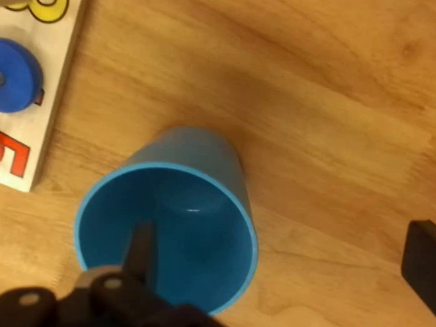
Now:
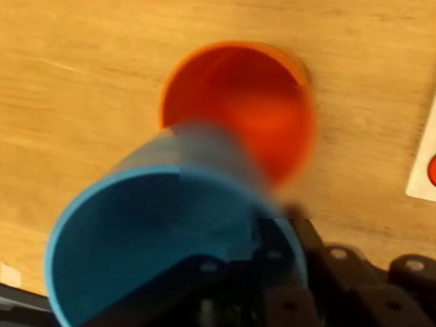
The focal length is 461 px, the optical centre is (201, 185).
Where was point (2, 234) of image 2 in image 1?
out of view
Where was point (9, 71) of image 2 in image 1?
out of view
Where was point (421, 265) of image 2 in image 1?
on the gripper
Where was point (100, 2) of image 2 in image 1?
out of view
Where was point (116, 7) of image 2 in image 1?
out of view
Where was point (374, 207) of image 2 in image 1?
out of view
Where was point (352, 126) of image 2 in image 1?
out of view
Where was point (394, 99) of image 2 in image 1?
out of view
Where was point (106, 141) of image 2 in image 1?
out of view
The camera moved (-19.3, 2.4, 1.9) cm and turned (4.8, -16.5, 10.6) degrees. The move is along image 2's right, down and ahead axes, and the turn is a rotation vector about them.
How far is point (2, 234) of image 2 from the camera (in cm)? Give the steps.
In image 1: out of view, so can't triangulate
Estimated depth: about 43.6 cm
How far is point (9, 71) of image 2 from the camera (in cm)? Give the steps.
In image 1: out of view, so can't triangulate
Estimated depth: about 36.1 cm
